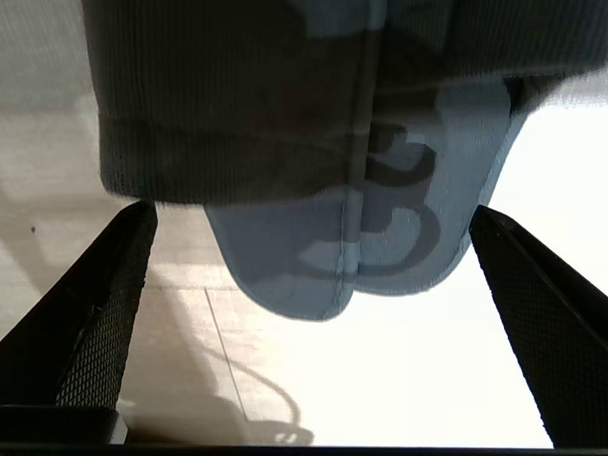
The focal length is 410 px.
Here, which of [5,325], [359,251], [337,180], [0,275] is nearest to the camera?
[337,180]

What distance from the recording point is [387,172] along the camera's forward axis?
176 millimetres

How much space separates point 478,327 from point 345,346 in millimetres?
89

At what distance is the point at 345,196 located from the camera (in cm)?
18.0

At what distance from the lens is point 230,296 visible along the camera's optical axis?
0.853 feet

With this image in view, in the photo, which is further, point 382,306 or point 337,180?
point 382,306

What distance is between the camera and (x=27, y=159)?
193 mm

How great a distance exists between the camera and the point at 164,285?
25.4 cm

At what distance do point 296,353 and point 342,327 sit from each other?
48mm

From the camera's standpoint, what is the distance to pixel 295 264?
220 mm

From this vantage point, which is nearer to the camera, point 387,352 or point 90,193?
point 90,193

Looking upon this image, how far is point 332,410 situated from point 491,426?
138 mm

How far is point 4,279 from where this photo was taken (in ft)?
0.846

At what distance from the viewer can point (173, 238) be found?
0.226m

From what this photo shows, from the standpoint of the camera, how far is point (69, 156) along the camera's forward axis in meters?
0.191

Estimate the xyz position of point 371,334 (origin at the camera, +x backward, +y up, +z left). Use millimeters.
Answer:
(-279, -72, -45)

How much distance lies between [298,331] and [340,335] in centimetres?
2.9

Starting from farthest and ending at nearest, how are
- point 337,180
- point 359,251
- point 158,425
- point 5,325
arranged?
point 158,425, point 5,325, point 359,251, point 337,180

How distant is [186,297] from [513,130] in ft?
0.669

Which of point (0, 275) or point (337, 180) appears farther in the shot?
point (0, 275)

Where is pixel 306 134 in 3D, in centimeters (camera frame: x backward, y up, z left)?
(-15.7, 3.6, -0.1)

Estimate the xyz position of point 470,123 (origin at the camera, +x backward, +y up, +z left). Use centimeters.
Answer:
(-15.8, 4.0, -6.3)

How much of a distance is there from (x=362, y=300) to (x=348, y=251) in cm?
6.5
